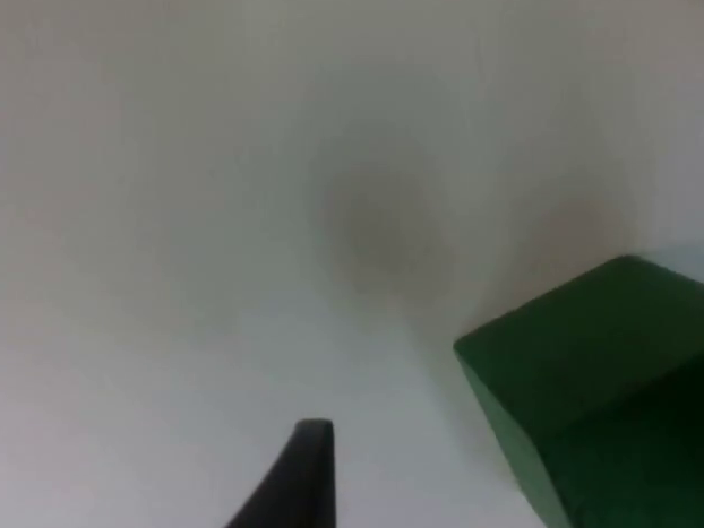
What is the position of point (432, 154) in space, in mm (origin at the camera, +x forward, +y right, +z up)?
(157, 18, 25)

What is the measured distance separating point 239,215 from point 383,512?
0.273 feet

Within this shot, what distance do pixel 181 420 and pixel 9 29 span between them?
0.295 feet

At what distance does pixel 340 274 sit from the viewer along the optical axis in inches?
6.28

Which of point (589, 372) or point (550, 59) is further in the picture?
point (550, 59)

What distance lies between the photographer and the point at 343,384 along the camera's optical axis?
0.542ft

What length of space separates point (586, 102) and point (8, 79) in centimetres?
12.4

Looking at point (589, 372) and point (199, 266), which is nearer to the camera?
point (589, 372)

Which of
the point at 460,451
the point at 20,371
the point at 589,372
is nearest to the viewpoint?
the point at 589,372

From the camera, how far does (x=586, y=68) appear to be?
0.519 ft

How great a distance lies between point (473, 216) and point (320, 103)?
44 millimetres

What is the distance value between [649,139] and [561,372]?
6.5 centimetres

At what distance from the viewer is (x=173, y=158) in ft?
0.488

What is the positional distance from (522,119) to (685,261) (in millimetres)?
56

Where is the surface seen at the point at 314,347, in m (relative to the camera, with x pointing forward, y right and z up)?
(0.162, -0.009, -0.020)

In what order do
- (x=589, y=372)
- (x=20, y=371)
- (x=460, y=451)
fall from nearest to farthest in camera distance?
(x=589, y=372), (x=20, y=371), (x=460, y=451)

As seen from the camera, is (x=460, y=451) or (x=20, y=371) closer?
(x=20, y=371)

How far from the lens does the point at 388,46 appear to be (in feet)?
0.494

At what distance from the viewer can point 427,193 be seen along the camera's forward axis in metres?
0.159

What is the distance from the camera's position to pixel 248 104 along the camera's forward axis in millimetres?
149

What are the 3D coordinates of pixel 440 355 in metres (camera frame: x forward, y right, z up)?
(0.167, 0.022, -0.022)

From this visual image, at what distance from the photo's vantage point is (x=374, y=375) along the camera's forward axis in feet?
0.545

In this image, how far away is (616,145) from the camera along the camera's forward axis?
0.534 feet
